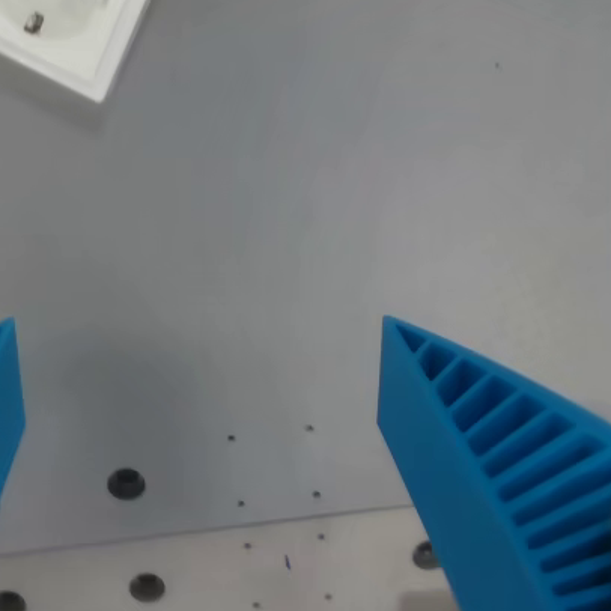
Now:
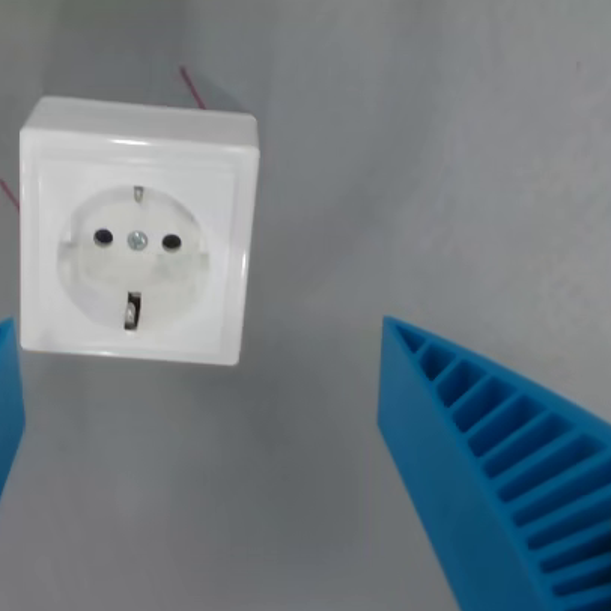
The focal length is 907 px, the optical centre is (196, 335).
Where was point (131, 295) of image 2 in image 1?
[37, 13]
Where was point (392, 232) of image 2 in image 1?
[254, 67]
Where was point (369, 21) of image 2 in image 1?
out of view
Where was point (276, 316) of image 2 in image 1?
[143, 104]
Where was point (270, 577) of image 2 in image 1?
[65, 332]
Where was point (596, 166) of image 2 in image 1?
[417, 72]
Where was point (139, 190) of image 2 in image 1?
out of view
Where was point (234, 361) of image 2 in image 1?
[100, 96]
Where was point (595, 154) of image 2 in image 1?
[419, 62]
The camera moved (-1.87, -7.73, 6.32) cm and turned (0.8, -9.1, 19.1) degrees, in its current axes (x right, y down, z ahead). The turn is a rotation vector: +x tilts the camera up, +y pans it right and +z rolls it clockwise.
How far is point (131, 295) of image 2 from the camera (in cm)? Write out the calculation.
Match in image 1: (37, 13)
Lens distortion: small
Corrected for the turn = (37, 13) rotated by (-0.8, 9.1, -19.1) degrees = (89, 79)
Shift in y = 79 - 295 = -216 px
Pixels from centre = 79 - 335 = -256 px
Depth = (focal length * move down - pixels from centre * move ahead) / shift = (907 * (-7.73) - (-256) * 6.32) / (-216) = (-7011.11 - (-1617.92)) / (-216) = -5393.19 / (-216) = 25.0 cm
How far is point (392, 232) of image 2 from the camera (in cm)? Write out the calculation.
Match in image 1: (254, 67)
Lens distortion: small
Corrected for the turn = (254, 67) rotated by (-0.8, 9.1, -19.1) degrees = (307, 48)
Shift in y = 48 - 232 = -184 px
Pixels from centre = 48 - 335 = -287 px
Depth = (focal length * move down - pixels from centre * move ahead) / shift = (907 * (-7.73) - (-287) * 6.32) / (-184) = (-7011.11 - (-1813.84)) / (-184) = -5197.27 / (-184) = 28.2 cm
